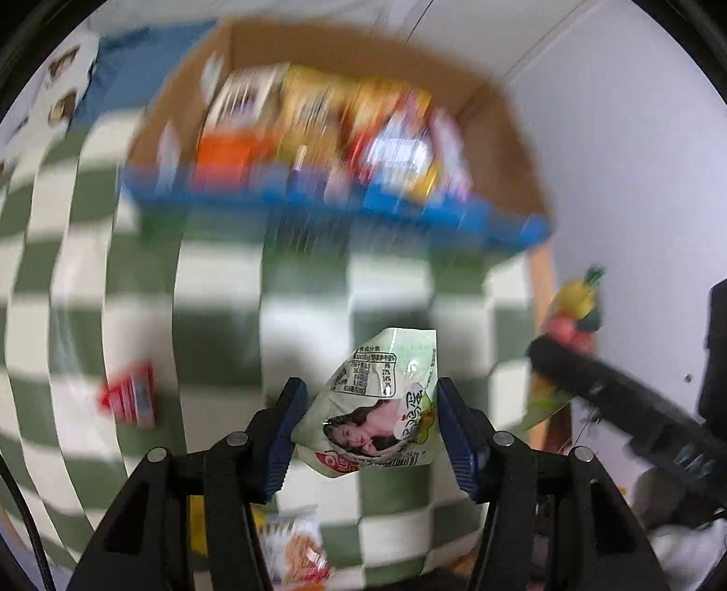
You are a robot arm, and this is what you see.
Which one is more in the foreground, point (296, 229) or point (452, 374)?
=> It's point (296, 229).
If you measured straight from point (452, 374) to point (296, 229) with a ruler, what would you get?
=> It comes to 208 mm.
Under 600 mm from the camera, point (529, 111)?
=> no
